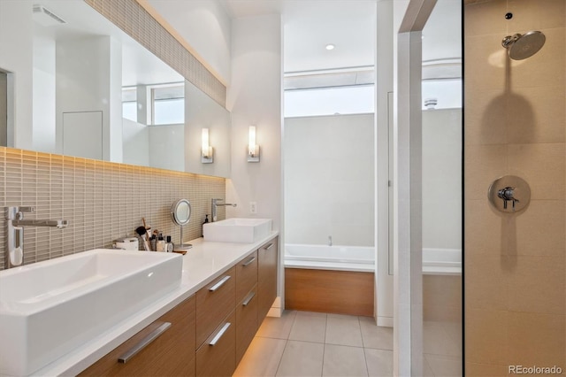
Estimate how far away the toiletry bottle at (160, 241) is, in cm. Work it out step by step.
Opposite edges: (161, 232), (159, 251)
Physical span ~ 10.7 cm
Apparent span = sqrt((161 - 159)**2 + (251 - 232)**2) = 19 px
Focal length ~ 280 px
Distance from the camera = focal length * physical span / apparent span = 280 * 10.7 / 19 = 157.7 cm
